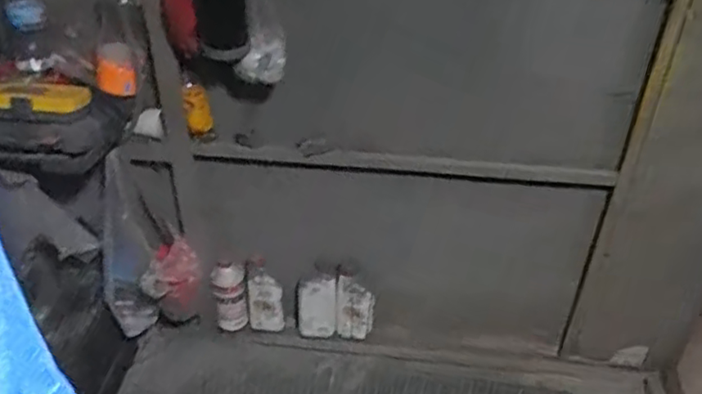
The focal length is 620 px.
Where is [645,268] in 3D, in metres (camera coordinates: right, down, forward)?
(0.724, 0.176, 1.529)

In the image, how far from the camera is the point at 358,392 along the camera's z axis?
1.482 meters

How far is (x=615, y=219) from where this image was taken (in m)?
1.432

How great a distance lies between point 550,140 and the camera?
1.231 meters

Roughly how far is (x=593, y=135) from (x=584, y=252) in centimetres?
47.3

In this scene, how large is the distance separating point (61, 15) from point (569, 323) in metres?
1.444

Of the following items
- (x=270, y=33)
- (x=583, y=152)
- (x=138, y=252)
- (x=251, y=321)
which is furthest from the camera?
(x=251, y=321)

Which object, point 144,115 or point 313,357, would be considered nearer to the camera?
point 144,115

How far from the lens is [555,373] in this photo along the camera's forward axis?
60.94 inches

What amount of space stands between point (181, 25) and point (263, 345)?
2.718 feet

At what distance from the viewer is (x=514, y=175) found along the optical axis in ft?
4.134

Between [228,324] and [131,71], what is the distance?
67.1 cm

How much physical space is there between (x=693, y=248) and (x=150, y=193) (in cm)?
124.1

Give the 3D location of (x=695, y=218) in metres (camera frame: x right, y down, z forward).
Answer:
(0.779, 0.049, 1.408)

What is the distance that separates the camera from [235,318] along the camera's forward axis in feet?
5.030

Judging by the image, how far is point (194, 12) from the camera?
3.508 ft

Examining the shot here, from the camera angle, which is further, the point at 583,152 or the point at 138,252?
the point at 138,252

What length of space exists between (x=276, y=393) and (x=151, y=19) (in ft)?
2.921

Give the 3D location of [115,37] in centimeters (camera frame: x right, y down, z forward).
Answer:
(-43.1, -29.3, 114.3)

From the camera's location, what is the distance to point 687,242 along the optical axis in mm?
1440

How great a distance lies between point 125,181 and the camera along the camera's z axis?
4.340 feet

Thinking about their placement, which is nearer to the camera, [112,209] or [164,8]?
[164,8]

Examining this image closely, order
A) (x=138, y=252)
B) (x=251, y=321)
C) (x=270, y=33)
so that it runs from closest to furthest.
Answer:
(x=270, y=33) < (x=138, y=252) < (x=251, y=321)
